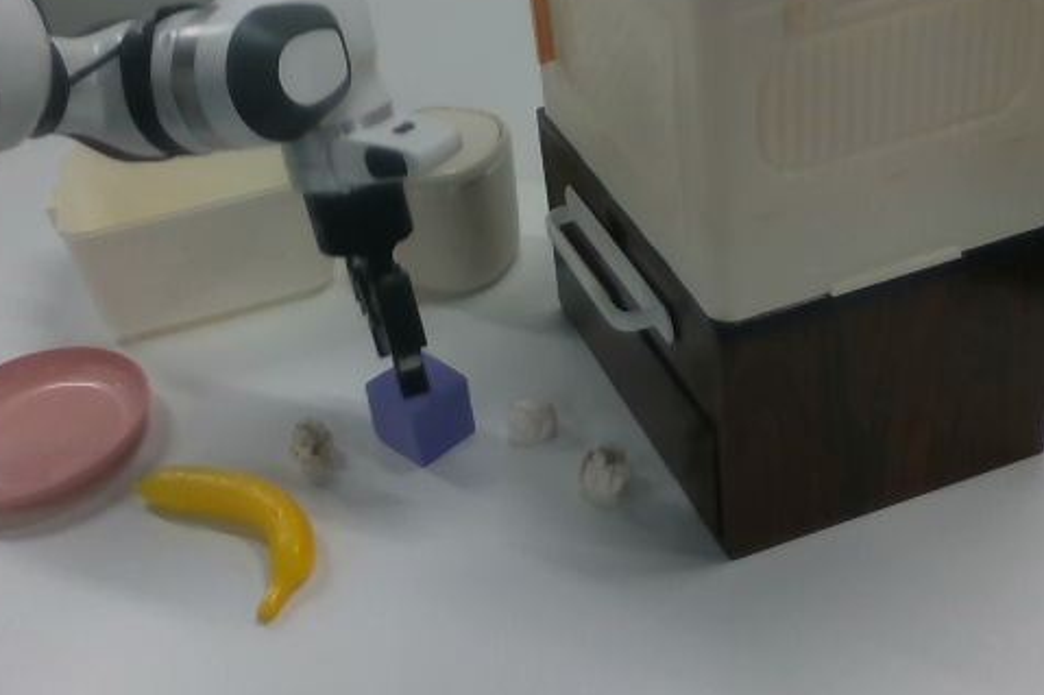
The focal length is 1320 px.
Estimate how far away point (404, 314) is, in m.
0.942
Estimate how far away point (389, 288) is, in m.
0.937
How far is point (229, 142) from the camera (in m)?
0.856
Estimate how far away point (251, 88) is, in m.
0.824
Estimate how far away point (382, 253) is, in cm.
96.1
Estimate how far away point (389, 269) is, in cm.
96.6
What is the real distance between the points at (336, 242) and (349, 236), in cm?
1.2
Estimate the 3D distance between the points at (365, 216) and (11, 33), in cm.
34.6
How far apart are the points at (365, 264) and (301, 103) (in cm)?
16.4
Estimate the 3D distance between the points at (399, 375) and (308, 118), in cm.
21.9
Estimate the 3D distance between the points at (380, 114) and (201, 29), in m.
0.152
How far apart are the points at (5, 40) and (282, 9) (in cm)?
23.8
